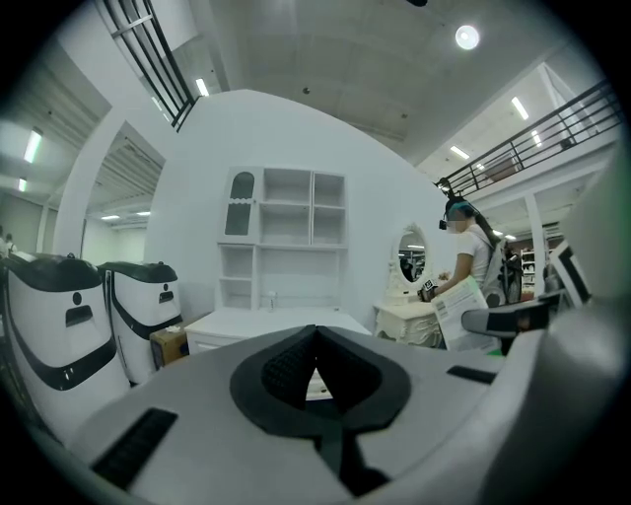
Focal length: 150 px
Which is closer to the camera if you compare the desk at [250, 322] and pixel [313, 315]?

Pretty sure it's the desk at [250, 322].

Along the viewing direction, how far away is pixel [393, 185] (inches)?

The depth is 61.1in.

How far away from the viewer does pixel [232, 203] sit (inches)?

Its depth is about 41.3in.

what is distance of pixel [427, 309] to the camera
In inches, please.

Pixel [427, 309] sits about 41.9in away.

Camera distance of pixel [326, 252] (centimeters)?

It's 137.6cm away.

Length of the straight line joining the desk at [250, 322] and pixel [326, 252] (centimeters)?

About 86.1cm, straight-line.

